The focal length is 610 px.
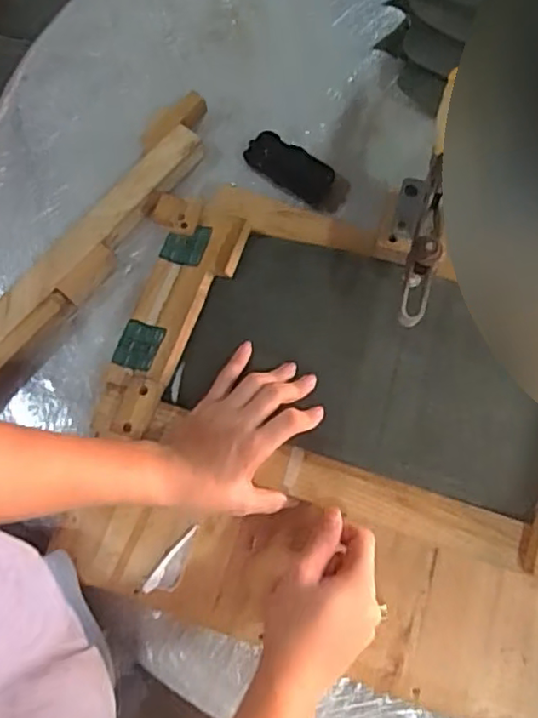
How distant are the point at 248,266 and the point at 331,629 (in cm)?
33.9

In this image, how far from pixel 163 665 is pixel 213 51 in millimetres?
719

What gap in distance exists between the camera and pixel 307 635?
47.7 centimetres

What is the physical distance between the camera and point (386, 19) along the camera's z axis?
76.4 centimetres

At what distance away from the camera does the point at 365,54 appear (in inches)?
29.15

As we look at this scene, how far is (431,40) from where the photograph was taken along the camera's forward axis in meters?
0.661

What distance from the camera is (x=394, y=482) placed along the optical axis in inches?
23.61

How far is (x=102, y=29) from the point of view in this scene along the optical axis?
825 mm

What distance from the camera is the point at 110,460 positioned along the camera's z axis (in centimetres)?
51.9

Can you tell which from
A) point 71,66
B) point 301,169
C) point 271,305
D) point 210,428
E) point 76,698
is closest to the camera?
point 76,698

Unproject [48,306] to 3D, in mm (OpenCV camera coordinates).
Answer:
(-240, -63, 672)

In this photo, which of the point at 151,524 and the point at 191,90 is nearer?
the point at 151,524

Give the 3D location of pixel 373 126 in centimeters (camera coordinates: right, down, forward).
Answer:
(13.3, -30.1, 74.2)

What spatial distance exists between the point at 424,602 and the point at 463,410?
0.628 feet

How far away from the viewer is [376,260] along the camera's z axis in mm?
608

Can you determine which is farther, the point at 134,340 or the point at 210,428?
the point at 134,340

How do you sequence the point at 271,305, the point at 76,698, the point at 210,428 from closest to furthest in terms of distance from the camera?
the point at 76,698 → the point at 210,428 → the point at 271,305

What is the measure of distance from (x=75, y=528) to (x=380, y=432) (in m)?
0.314

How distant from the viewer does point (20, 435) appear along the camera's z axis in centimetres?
48.1

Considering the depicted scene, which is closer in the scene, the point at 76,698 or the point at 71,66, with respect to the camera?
the point at 76,698

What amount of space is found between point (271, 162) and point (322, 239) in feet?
0.451

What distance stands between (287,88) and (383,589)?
23.17 inches

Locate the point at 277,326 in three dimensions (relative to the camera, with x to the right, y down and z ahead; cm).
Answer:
(0.9, -3.9, 62.2)
